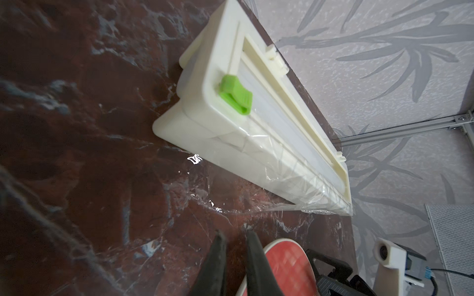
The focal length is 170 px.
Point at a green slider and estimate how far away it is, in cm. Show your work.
Location: (234, 94)
Endpoints: (222, 80), (250, 108)
Span in the image = √((250 − 222)² + (108 − 80)²) = 40 px
Physical span ≈ 2.1 cm
Depth = focal length × physical span / span in the image = 170 × 2.1 / 40 = 8.9 cm
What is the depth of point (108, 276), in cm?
10.2
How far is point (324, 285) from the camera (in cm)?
22.6
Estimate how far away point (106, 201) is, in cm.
10.8
